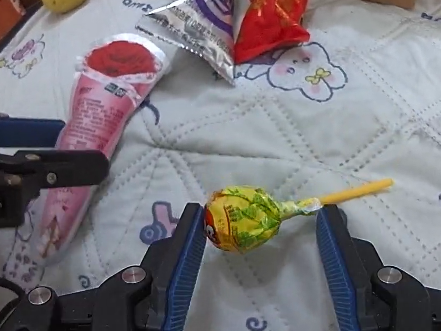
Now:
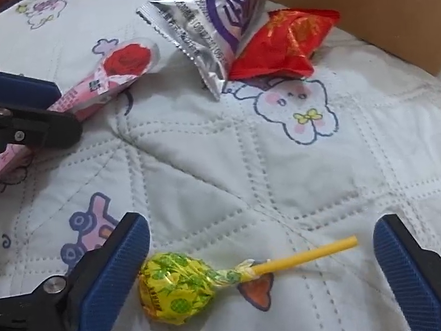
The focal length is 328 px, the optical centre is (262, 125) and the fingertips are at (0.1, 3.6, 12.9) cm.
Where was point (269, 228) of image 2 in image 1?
[325, 177]
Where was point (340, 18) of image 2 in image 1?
out of view
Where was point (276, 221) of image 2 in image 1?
[329, 170]
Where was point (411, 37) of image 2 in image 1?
out of view
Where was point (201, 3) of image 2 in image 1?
[192, 2]
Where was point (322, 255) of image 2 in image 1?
[377, 187]
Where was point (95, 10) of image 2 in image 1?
[77, 40]
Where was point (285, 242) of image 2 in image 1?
[343, 184]
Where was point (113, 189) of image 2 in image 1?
[169, 194]
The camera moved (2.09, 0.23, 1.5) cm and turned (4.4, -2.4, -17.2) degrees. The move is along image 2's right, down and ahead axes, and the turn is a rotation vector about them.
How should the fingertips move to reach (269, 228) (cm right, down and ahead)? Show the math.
Same point in image 1: (325, 177)
Lens distortion: small
Without the rotation = (325, 177) rotated by (-4.4, 2.4, 17.2) degrees = (318, 222)
Disparity in x = 318 - 269 = 49 px
Pixels from centre = 318 - 262 = 56 px
Depth = (focal length * move right - pixels from centre * move ahead) / disparity = (328 * 2.09 - 56 * 1.5) / 49 = (685.52 - 84) / 49 = 601.52 / 49 = 12.3 cm
Right of the camera = (x - centre x) * depth / focal length = (269 - 262) * 12.3 / 328 = 0.3 cm
Down from the camera = (y - centre y) * depth / focal length = (228 - 125) * 12.3 / 328 = 3.9 cm
Offset = (right, down, depth) - fingertips = (0.3, 3.9, 12.3) - (0.1, 3.6, 12.9) = (0.2, 0.3, -0.6) cm
Between the fingers? yes
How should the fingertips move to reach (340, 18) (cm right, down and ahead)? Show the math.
Same point in image 1: out of view, so can't triangulate
Depth by eye ~ 22.6 cm
Right of the camera ~ 5.8 cm
Down from the camera ~ -7.8 cm
Offset = (right, down, depth) - fingertips = (5.8, -7.8, 22.6) - (0.1, 3.6, 12.9) = (5.7, -11.4, 9.7) cm
Between the fingers? no
